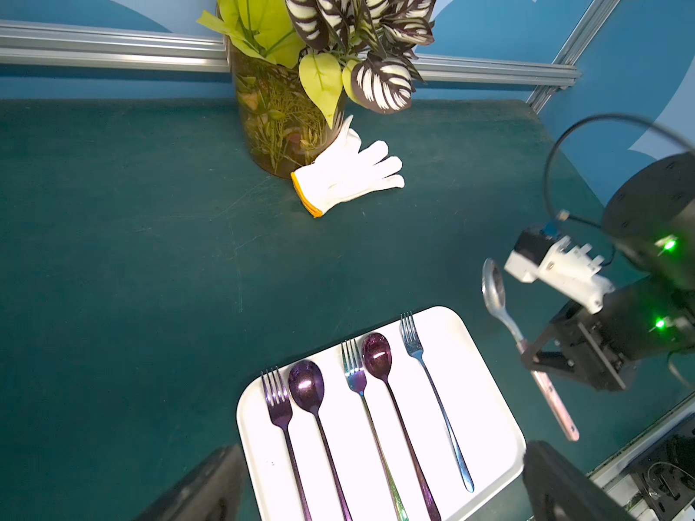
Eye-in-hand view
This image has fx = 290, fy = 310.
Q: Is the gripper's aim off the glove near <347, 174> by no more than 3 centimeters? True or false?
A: False.
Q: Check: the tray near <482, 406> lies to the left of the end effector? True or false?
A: False.
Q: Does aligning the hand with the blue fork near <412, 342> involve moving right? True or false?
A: True.
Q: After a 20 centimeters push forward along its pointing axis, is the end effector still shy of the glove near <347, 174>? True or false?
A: True.
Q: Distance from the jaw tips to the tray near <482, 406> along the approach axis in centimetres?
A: 21.1 centimeters.
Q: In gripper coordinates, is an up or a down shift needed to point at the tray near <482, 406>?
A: Down.
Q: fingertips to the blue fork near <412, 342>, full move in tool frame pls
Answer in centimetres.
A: 3.9 centimeters right, 15.8 centimeters down, 25.1 centimeters forward.
